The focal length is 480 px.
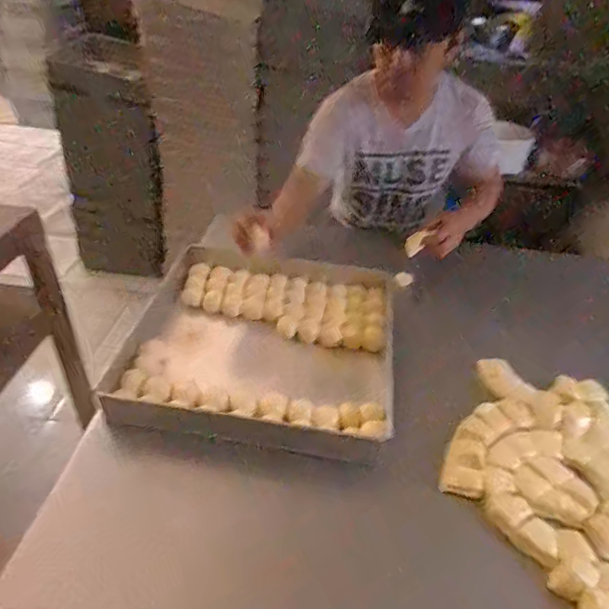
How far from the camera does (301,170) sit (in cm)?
114.5

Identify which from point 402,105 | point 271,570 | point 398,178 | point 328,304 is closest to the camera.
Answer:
point 271,570

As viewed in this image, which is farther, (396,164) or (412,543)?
(396,164)

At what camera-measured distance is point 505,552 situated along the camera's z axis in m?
0.587

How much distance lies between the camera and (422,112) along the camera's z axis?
1.057 m

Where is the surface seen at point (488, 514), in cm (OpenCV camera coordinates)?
(23.8, 27.2, 62.7)

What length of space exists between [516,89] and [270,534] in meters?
1.025

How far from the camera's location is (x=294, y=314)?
89.5 cm

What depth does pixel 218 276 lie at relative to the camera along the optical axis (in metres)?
0.961

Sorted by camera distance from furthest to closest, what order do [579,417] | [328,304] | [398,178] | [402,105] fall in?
[398,178] → [402,105] → [328,304] → [579,417]

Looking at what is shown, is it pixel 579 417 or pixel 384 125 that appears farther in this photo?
pixel 384 125

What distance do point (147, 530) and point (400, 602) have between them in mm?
306

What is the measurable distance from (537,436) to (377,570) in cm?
32.1

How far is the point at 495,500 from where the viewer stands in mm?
640

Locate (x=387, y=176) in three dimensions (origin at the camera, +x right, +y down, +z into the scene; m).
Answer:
(0.197, -0.304, 1.154)

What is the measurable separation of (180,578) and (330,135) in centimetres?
90.0

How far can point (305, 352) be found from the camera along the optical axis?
0.875 m

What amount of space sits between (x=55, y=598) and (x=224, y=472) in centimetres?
22.1

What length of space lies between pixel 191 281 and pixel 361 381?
380 mm

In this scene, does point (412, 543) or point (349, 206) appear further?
point (349, 206)

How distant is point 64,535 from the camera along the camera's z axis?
1.830 feet

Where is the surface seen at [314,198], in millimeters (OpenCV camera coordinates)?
(24, -264, 1204)

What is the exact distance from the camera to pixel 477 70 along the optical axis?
3.378 ft
